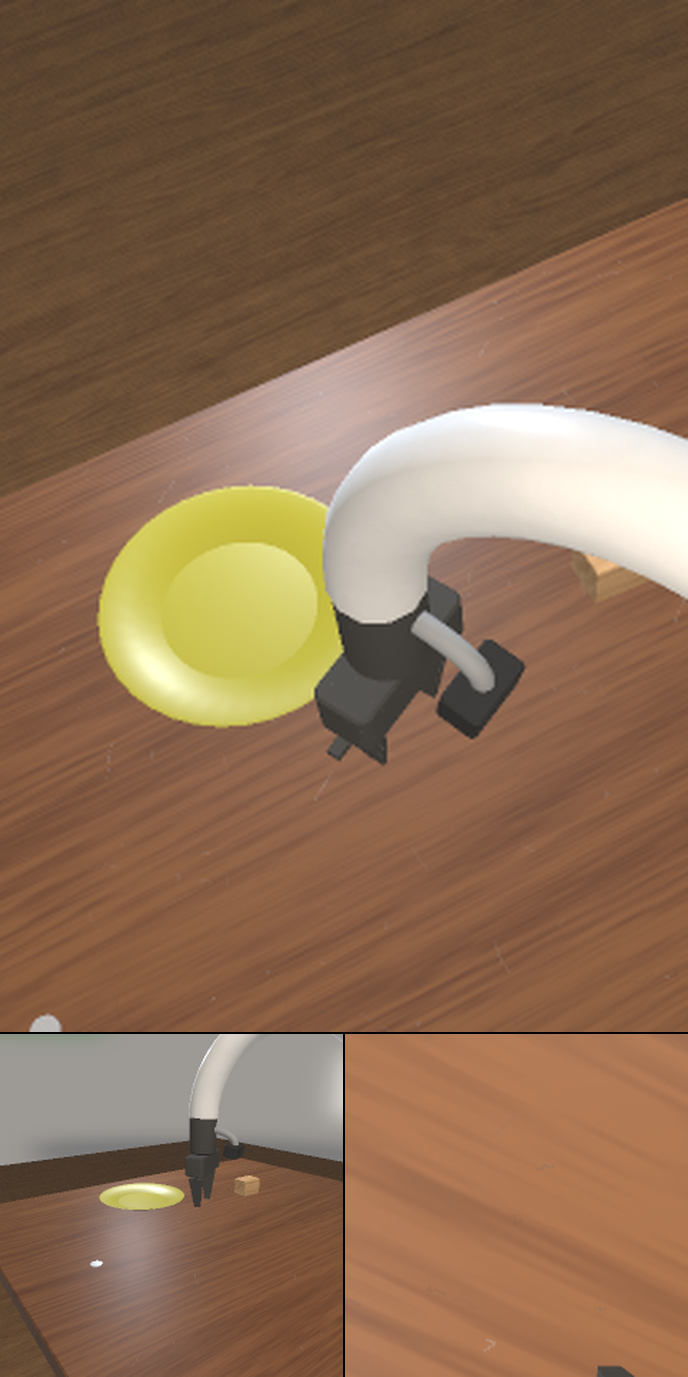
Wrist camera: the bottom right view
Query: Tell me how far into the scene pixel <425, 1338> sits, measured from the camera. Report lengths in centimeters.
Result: 13.9 centimeters.
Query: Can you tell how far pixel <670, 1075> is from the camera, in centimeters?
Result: 13.2 centimeters.
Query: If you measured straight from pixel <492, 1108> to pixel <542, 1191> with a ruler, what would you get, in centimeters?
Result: 1.9 centimeters.
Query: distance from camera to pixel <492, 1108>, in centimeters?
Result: 12.9 centimeters.
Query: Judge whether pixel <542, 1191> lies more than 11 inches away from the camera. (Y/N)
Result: N.
